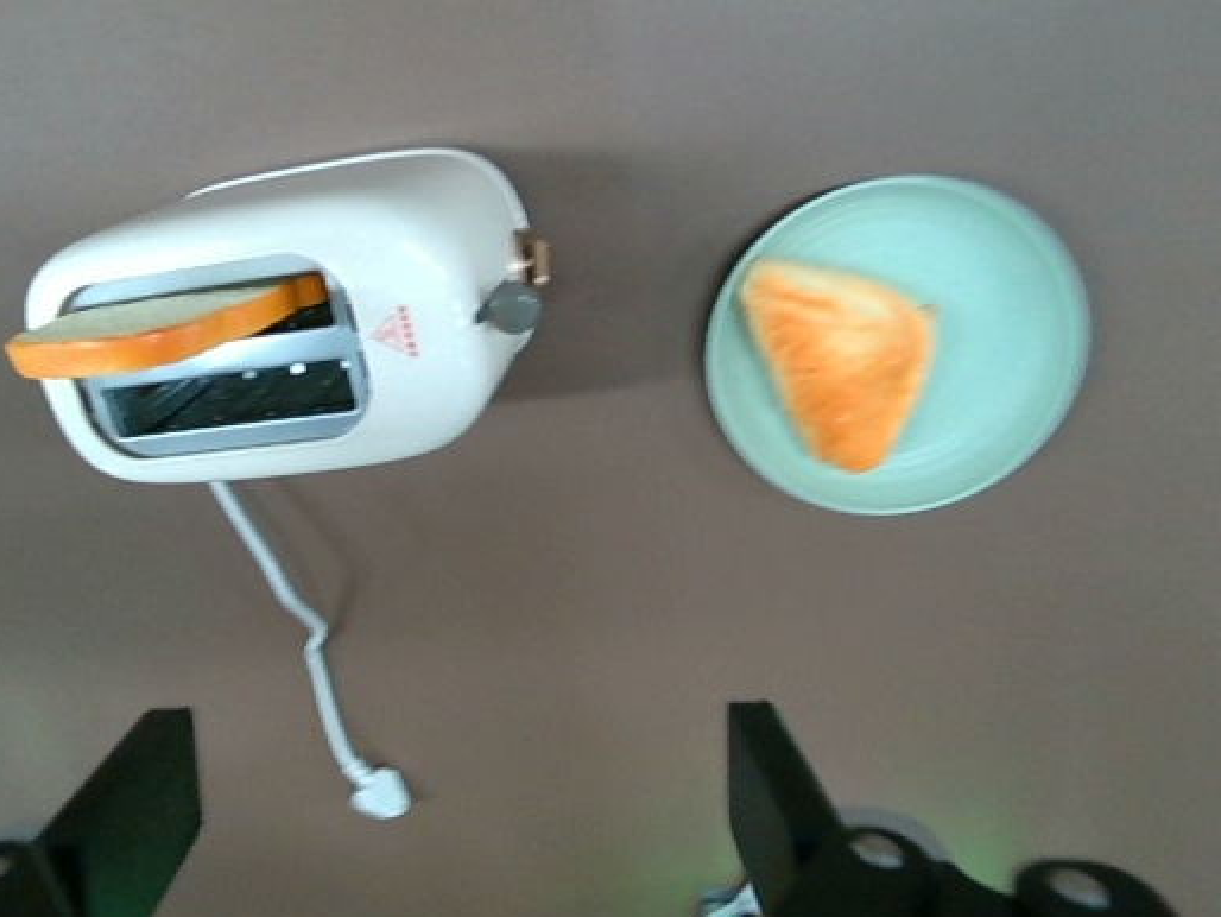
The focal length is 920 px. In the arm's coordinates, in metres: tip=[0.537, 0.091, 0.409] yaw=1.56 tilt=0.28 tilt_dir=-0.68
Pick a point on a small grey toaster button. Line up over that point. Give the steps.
Small grey toaster button: at (511, 307)
Where the gripper would land: (635, 233)
Offset right in the picture ≈ -0.046 m
Offset up in the picture ≈ -0.007 m
Picture right, in the arm's axes = (cos(yaw), sin(yaw)) = (cos(1.56), sin(1.56)) = (0.011, 1.000)
Picture up, in the arm's axes = (-sin(yaw), cos(yaw)) = (-1.000, 0.011)
Move = offset right · picture right + offset up · picture up = -0.046 · (0.011, 1.000) + (-0.007) · (-1.000, 0.011) = (0.006, -0.046) m
Target = tip + move = (0.537, 0.091) + (0.006, -0.046) = (0.543, 0.045) m
Length of the move = √(0.006² + (-0.046)²) = 0.046 m
Lined up before moving (within 0.02 m)? 0.046 ≥ 0.02, so no
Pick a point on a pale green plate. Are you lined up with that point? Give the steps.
Pale green plate: at (994, 264)
Where the gripper would land: (635, 233)
Offset right in the picture ≈ 0.196 m
Offset up in the picture ≈ -0.014 m
Picture right, in the arm's axes = (cos(yaw), sin(yaw)) = (cos(1.56), sin(1.56)) = (0.011, 1.000)
Picture up, in the arm's axes = (-sin(yaw), cos(yaw)) = (-1.000, 0.011)
Move = offset right · picture right + offset up · picture up = 0.196 · (0.011, 1.000) + (-0.014) · (-1.000, 0.011) = (0.016, 0.196) m
Target = tip + move = (0.537, 0.091) + (0.016, 0.196) = (0.553, 0.287) m
Length of the move = √(0.016² + 0.196²) = 0.197 m
Lined up (within 0.02 m)? 0.197 ≥ 0.02, so no
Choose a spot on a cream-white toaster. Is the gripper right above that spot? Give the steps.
Cream-white toaster: at (300, 321)
Where the gripper would land: (635, 233)
Offset right in the picture ≈ -0.148 m
Offset up in the picture ≈ -0.017 m
Picture right, in the arm's axes = (cos(yaw), sin(yaw)) = (cos(1.56), sin(1.56)) = (0.011, 1.000)
Picture up, in the arm's axes = (-sin(yaw), cos(yaw)) = (-1.000, 0.011)
Move = offset right · picture right + offset up · picture up = -0.148 · (0.011, 1.000) + (-0.017) · (-1.000, 0.011) = (0.015, -0.148) m
Target = tip + move = (0.537, 0.091) + (0.015, -0.148) = (0.552, -0.057) m
Length of the move = √(0.015² + (-0.148)²) = 0.149 m
Lined up (within 0.02 m)? 0.149 ≥ 0.02, so no
